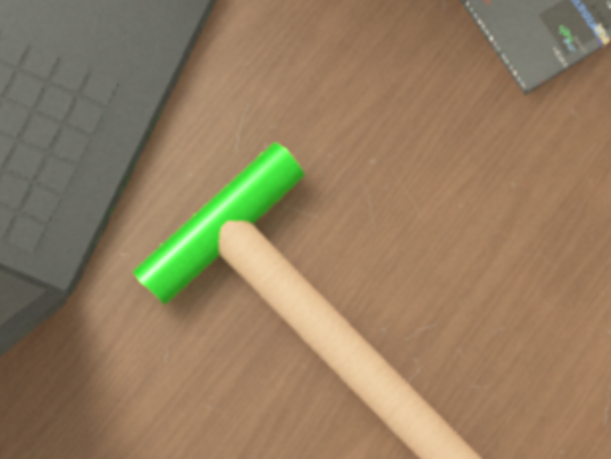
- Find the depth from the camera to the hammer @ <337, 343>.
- 612 millimetres
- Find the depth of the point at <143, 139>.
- 650 millimetres
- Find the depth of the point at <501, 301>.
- 642 millimetres
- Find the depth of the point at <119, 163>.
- 646 millimetres
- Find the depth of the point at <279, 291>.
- 618 millimetres
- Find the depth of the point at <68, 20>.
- 662 millimetres
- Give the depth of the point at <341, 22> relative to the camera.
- 675 millimetres
